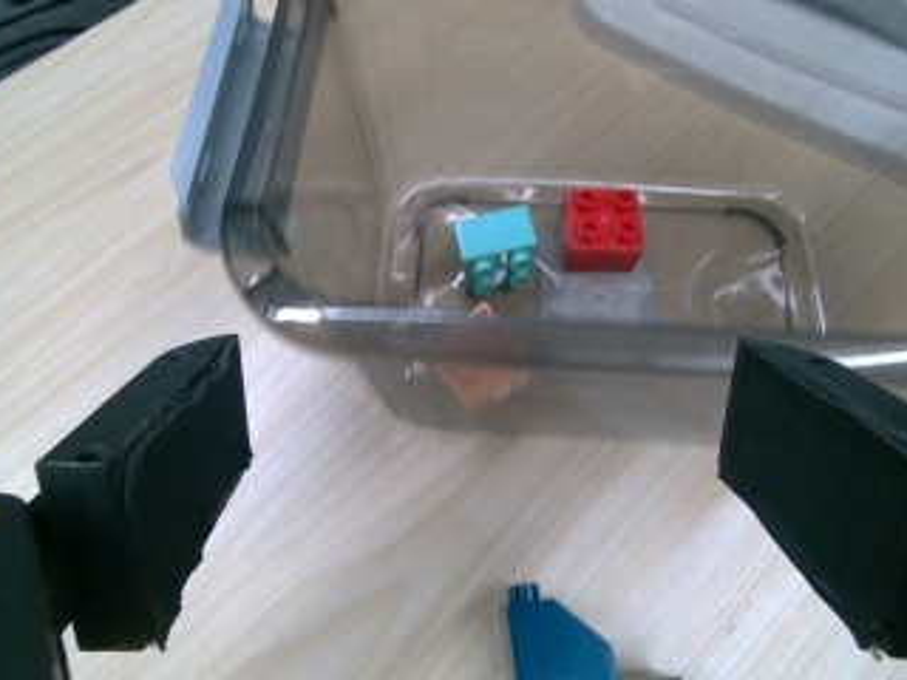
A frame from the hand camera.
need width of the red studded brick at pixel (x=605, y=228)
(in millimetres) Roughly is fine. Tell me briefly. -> Around 33 millimetres across.
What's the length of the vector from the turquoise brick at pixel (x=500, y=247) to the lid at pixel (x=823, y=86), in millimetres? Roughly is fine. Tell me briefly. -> Roughly 204 millimetres.
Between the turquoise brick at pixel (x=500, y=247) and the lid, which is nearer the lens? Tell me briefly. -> The turquoise brick, I think.
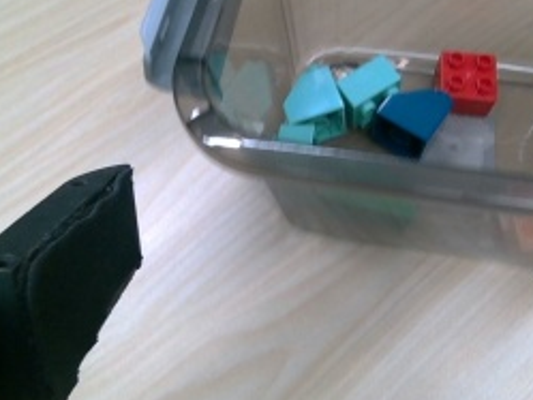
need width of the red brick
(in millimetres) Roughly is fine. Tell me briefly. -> Around 35 millimetres across.
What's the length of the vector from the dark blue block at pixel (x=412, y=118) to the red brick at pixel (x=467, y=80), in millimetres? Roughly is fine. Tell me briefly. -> Roughly 49 millimetres.
